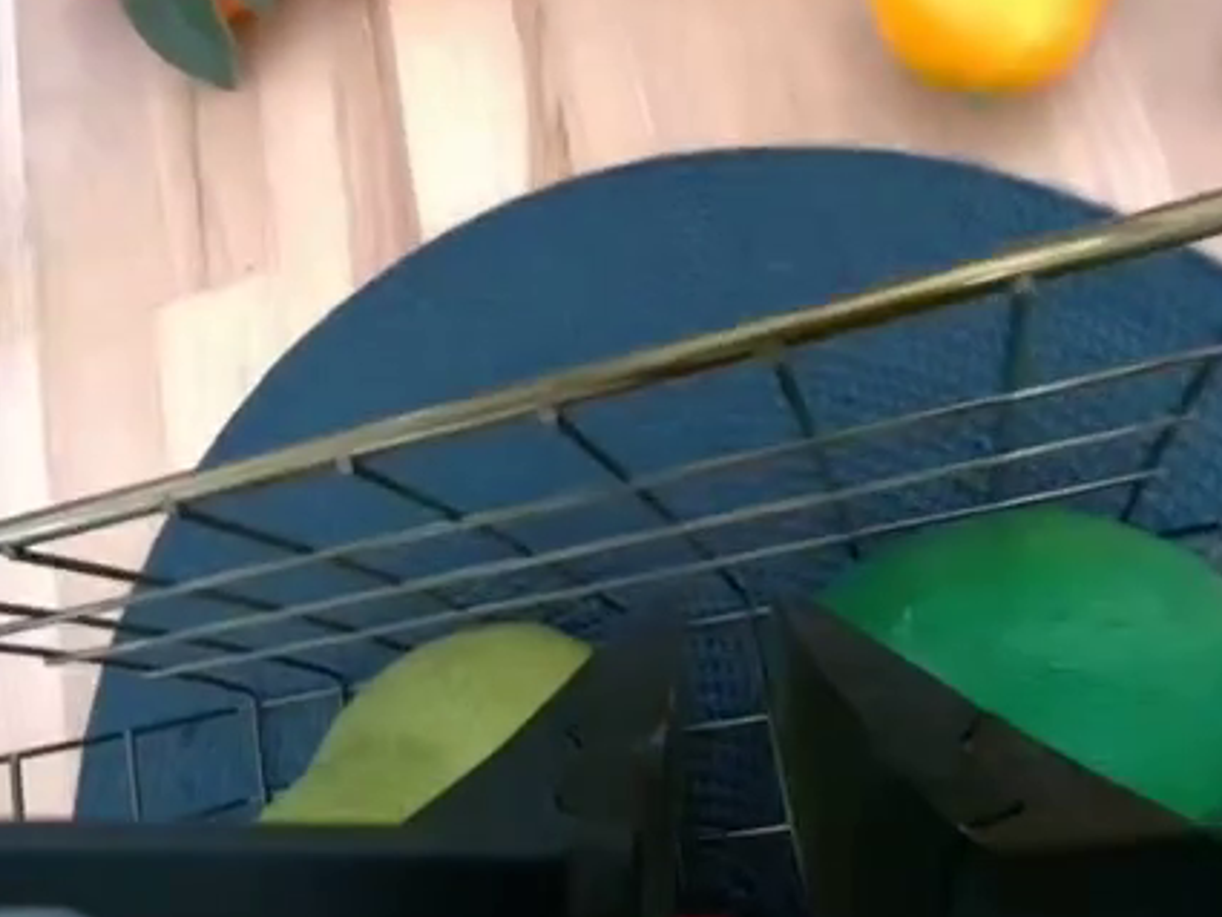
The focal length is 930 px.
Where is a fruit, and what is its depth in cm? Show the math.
Location: (984, 10)
Endpoints: (875, 20), (1099, 20)
Span in the image = 1099 − 875 = 224 px
Actual span ≈ 4.6 cm
Distance from the camera = focal length × actual span ÷ span in the image = 930 × 4.6 ÷ 224 = 19.1 cm
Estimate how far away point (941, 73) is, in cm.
20.6
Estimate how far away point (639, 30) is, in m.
0.250
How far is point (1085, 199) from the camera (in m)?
0.211
